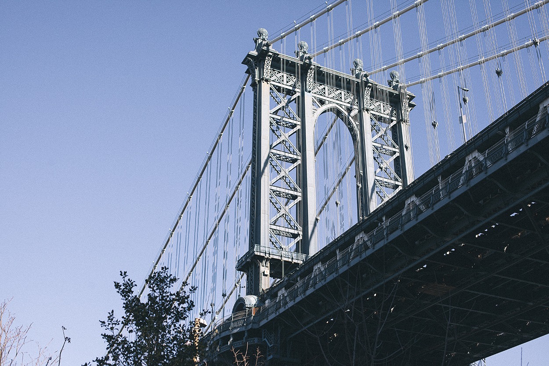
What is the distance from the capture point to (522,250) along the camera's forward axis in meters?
34.1

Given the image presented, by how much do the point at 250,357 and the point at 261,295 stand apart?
401 cm

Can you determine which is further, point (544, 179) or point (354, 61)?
point (354, 61)

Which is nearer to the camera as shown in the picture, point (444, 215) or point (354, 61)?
point (444, 215)

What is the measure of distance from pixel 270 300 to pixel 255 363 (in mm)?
4377

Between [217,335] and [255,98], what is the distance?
1902 centimetres

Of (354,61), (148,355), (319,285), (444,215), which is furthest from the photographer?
(354,61)

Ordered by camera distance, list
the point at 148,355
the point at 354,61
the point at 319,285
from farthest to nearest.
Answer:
the point at 354,61 > the point at 319,285 > the point at 148,355

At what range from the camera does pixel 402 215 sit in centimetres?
3484

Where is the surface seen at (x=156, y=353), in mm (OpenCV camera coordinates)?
(-4454, 6412, 26875)

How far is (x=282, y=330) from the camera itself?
4522 cm

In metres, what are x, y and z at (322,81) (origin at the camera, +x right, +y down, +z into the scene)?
(3.91, -8.36, 58.62)

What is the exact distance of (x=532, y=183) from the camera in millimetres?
29578

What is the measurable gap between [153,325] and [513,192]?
1595 cm

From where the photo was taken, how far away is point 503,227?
33594 mm

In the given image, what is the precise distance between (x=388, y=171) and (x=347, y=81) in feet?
27.4

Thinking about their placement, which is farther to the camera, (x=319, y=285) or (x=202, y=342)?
(x=319, y=285)

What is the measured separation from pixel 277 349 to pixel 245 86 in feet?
104

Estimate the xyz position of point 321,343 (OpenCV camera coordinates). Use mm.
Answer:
(2923, 9925, 44219)

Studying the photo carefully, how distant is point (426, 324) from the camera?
43.8 metres

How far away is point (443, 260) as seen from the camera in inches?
1427

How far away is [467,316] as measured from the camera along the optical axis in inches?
1663

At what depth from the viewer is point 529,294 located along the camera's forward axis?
129 ft
